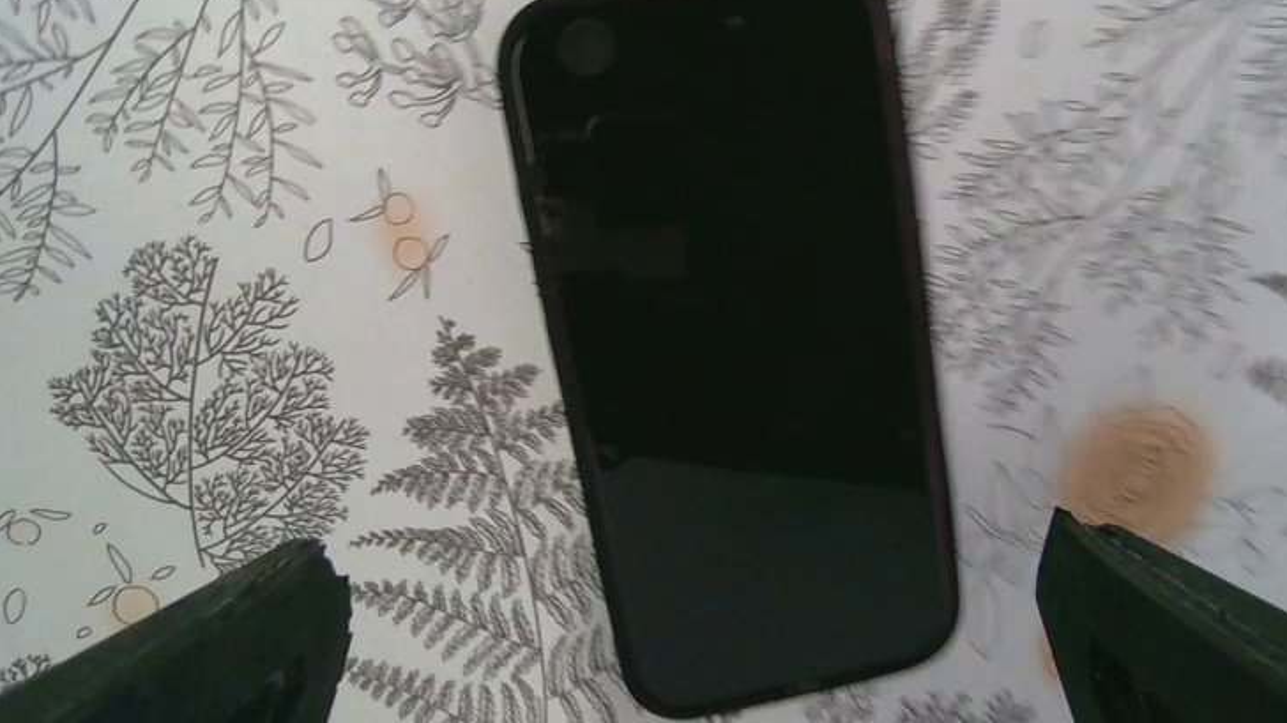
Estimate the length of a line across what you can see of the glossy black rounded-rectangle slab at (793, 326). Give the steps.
Physical size ~ 8.0 cm
Endpoints: (558, 366), (929, 304)
Size in the image = sqrt((929 - 558)**2 + (366 - 304)**2) = 376 px
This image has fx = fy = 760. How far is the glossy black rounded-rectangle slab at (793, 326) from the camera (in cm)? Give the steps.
Depth = focal length * physical size / size in the image = 760 * 8.0 / 376 = 16.2 cm
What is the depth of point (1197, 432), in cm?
17.9
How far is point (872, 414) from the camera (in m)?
0.167
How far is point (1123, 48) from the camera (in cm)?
16.1
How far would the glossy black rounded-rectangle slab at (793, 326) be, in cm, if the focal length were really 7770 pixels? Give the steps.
Depth = focal length * physical size / size in the image = 7770 * 8.0 / 376 = 165.3 cm
